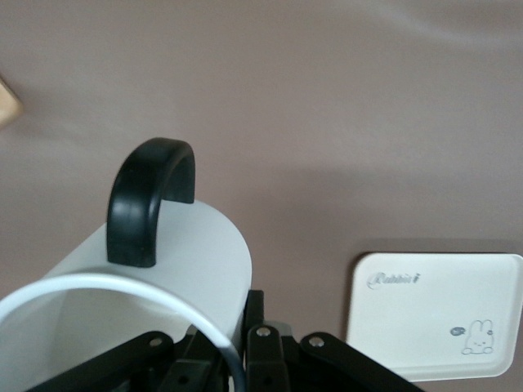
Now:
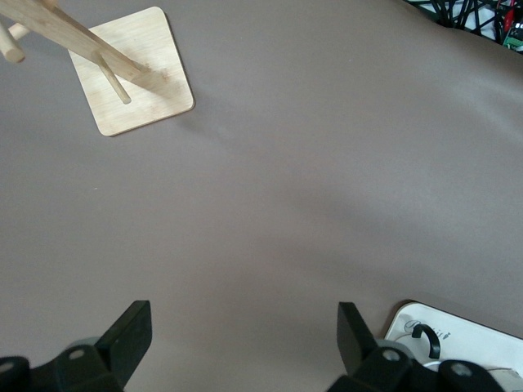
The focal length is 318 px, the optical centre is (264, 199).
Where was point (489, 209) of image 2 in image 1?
[415, 122]
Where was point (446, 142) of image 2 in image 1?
[343, 60]
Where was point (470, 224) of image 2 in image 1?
[401, 145]
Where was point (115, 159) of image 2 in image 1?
out of view
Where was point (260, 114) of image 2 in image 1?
[110, 92]
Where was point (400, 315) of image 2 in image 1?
[359, 273]
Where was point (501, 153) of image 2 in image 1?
[407, 54]
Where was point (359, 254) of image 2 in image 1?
[290, 220]
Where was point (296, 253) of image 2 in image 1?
hidden
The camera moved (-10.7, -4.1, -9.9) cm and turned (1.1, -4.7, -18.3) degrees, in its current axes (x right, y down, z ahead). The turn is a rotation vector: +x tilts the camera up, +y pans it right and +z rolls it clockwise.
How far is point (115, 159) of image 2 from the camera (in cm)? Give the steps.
Match in image 1: out of view, so can't triangulate
Depth ≈ 52.6 cm
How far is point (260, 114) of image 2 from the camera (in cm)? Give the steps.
Match in image 1: (110, 92)
Lens distortion: small
Corrected for the turn = (110, 92) rotated by (-1.1, 4.7, 18.3) degrees = (180, 65)
Shift in x = 180 − 260 = -80 px
Pixels from centre = 180 − 264 = -84 px
Depth = (focal length × move right − pixels from centre × move ahead) / shift = (318 × (-10.7) − (-84) × (-9.9)) / (-80) = (-3402.6 − 831.6) / (-80) = -4234.2 / (-80) = 52.9 cm
